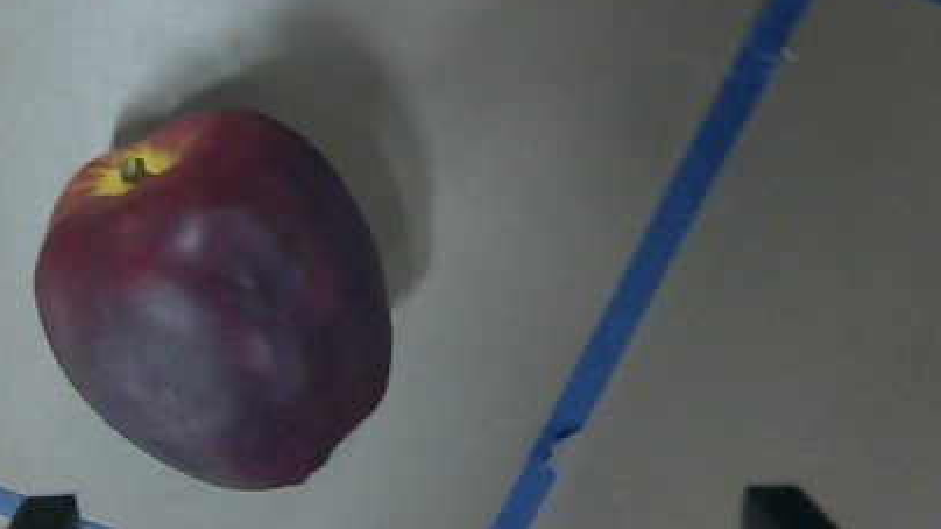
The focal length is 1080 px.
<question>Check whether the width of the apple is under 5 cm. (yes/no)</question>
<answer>no</answer>
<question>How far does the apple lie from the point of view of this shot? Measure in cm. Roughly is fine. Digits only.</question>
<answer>23</answer>
